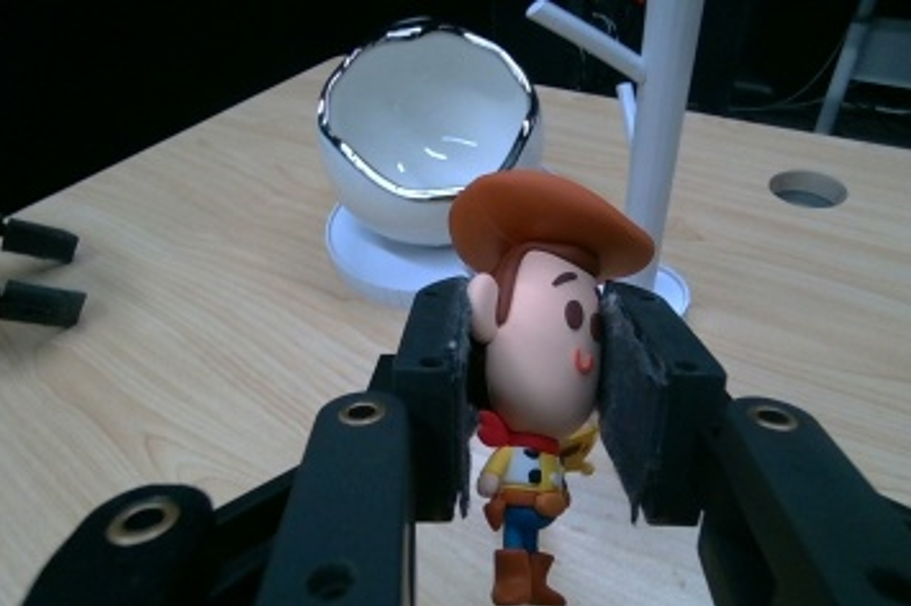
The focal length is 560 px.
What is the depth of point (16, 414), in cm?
30.0
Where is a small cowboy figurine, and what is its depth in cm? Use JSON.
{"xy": [545, 240], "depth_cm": 10.2}
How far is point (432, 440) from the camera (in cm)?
7.8
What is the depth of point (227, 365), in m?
0.313
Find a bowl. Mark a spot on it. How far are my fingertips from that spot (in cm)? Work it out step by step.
Where the fingertips would meet: at (533, 340), depth ≈ 11.2 cm
Bowl: at (427, 111), depth ≈ 37.2 cm
Forward = object depth − fingertip depth = 37.2 − 11.2 = 26.0 cm
Right of the fingertips ≈ -5.0 cm
Down from the fingertips ≈ -13.7 cm
Straight-line distance = √(forward² + right² + down²) = √(26.0² + (-5.0)² + (-13.7)²) = 29.8 cm
